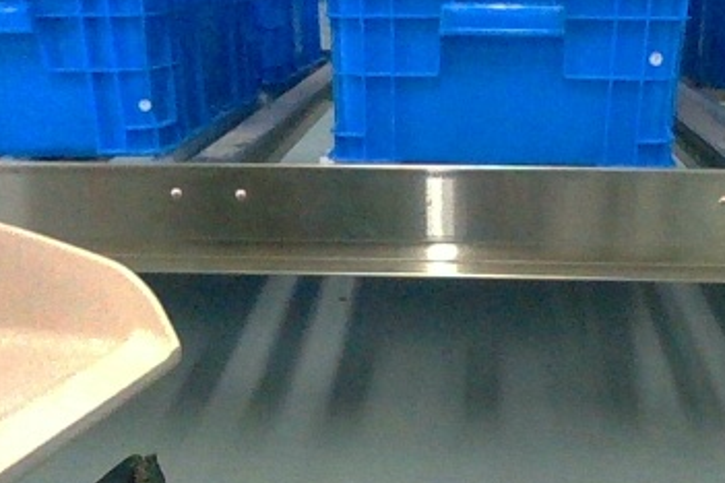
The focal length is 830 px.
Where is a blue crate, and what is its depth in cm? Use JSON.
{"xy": [500, 65], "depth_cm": 72.6}
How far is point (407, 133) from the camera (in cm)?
76.3
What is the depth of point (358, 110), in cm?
76.0
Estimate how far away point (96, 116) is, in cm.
80.5
